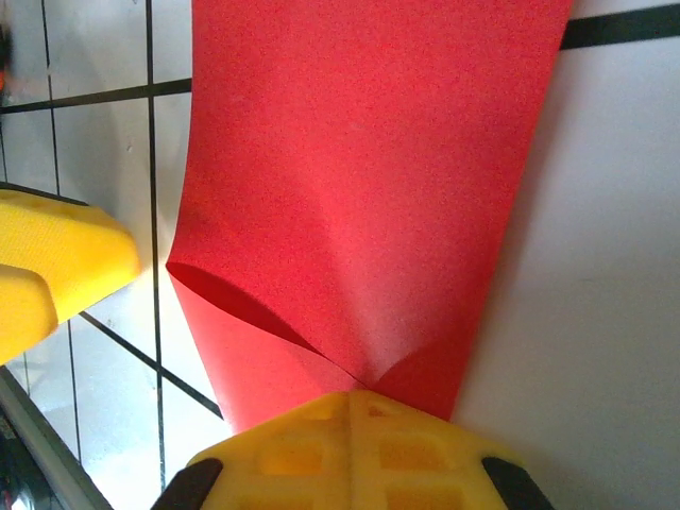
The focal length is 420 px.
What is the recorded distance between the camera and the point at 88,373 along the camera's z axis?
0.700 feet

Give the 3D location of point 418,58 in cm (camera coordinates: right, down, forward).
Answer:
(1.4, -3.5, 7.4)

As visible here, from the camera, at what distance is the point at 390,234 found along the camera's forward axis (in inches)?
3.22

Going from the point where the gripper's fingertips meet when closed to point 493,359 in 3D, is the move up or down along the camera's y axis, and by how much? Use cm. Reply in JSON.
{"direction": "up", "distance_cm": 1.7}

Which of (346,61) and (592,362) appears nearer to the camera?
(592,362)

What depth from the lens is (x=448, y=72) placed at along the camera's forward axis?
0.07 meters

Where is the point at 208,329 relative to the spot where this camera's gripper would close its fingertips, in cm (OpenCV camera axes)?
(-4.2, -1.3, 3.5)

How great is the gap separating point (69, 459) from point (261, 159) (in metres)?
0.28

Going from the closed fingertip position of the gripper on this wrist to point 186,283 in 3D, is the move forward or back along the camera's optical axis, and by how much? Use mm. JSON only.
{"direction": "forward", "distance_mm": 37}

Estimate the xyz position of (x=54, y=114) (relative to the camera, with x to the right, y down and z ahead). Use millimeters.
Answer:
(-136, -69, 198)

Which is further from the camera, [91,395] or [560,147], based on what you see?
[91,395]

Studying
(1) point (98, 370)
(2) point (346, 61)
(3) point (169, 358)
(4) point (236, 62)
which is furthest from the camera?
(1) point (98, 370)

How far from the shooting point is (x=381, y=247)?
0.273ft

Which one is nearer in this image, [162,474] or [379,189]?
[379,189]

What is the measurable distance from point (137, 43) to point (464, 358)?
0.14 metres

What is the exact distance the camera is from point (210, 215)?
12.0 cm

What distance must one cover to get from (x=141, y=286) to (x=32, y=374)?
20.7 cm

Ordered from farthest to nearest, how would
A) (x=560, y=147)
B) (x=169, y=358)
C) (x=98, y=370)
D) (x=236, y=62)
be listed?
1. (x=98, y=370)
2. (x=169, y=358)
3. (x=236, y=62)
4. (x=560, y=147)

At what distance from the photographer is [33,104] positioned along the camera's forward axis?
8.54 inches

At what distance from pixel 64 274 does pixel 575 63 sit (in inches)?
5.78

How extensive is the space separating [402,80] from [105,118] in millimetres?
136

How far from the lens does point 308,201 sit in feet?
0.31

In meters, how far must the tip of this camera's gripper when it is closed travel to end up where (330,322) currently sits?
0.02

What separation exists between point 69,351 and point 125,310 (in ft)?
0.29

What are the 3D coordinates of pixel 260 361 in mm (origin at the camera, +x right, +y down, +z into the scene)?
(-21, 28, 114)

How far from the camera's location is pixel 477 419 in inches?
3.02

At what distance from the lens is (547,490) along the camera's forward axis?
0.07 m
